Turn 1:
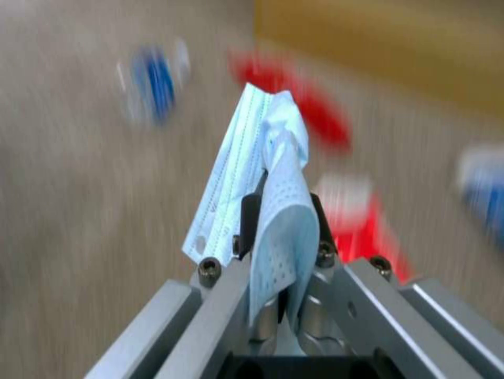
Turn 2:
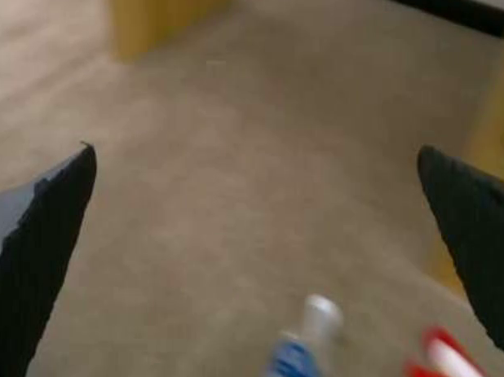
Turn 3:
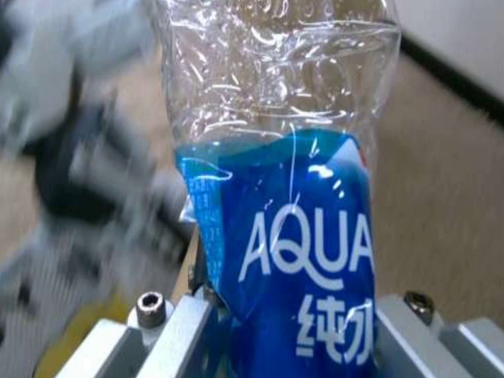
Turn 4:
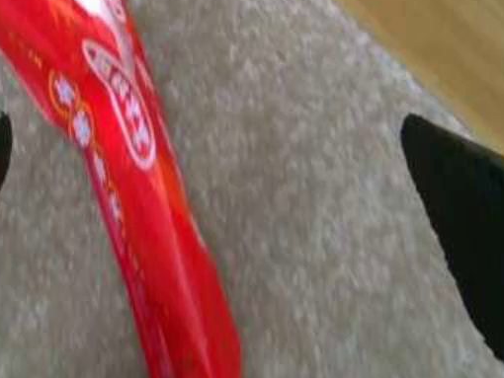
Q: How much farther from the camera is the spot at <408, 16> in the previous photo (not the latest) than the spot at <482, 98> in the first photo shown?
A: 59.8 centimeters
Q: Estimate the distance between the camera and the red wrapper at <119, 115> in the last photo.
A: 18.2 centimeters
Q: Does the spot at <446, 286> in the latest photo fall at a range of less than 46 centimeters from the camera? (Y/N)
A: Y
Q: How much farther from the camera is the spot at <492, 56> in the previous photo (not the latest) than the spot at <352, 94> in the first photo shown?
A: 37.8 centimeters
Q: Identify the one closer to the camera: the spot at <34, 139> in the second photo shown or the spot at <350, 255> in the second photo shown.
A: the spot at <350, 255> in the second photo shown
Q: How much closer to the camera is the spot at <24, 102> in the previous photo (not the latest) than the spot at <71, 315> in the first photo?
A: 15.5 centimeters
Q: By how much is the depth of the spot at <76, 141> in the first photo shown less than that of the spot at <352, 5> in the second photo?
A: 60.1 centimeters
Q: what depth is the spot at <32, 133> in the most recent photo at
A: 20.4 centimeters
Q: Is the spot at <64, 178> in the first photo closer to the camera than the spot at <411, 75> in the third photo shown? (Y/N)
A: Y
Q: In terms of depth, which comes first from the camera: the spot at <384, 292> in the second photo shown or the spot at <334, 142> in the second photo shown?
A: the spot at <384, 292> in the second photo shown
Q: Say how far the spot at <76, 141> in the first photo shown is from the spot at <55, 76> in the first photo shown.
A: 16.7 centimeters
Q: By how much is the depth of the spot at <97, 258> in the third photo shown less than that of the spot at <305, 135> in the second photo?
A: 53.5 centimeters
